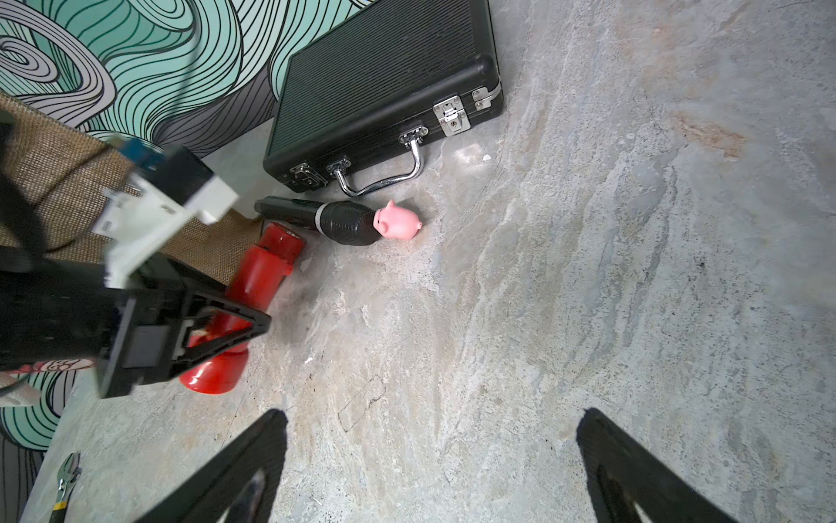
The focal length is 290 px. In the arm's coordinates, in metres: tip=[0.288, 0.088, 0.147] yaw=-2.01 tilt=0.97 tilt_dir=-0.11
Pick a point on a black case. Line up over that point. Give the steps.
Black case: at (402, 68)
Going straight down, the gripper lands at: (511, 415)
Offset right in the picture: about -0.067 m
Offset up in the picture: about 0.312 m
Picture right, in the arm's axes = (cos(yaw), sin(yaw)) = (cos(-2.01), sin(-2.01)) = (-0.425, -0.905)
Picture up, in the arm's axes = (-sin(yaw), cos(yaw)) = (0.905, -0.425)
Move = offset right * picture right + offset up * picture up = -0.067 * (-0.425, -0.905) + 0.312 * (0.905, -0.425) = (0.311, -0.072) m
Goal = tip + move = (0.288, 0.088) + (0.311, -0.072) = (0.599, 0.016) m
Length of the move = sqrt(0.311^2 + (-0.072)^2) = 0.319 m
Lined up before moving (within 0.02 m)? 0.319 >= 0.02, so no
